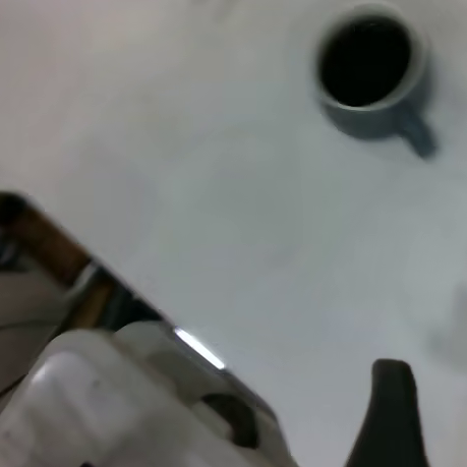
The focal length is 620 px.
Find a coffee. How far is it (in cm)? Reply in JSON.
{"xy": [365, 57], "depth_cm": 48.8}
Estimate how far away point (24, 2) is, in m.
0.63
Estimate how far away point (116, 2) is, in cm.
60.3
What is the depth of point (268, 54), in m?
0.56
